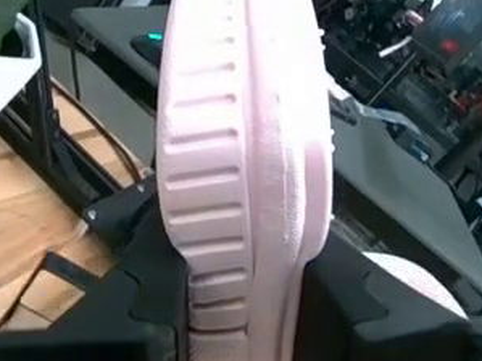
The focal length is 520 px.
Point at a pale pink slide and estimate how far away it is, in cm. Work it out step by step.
Pixel: (242, 136)
Edges: (158, 194), (331, 194)
Span in pixels = 331 − 158 = 173 px
Real span ≈ 2.7 cm
Depth = focal length × real span / span in pixels = 520 × 2.7 / 173 = 8.1 cm
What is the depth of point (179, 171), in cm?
8.2
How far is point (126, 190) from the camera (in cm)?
59.8
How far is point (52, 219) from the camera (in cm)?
52.4
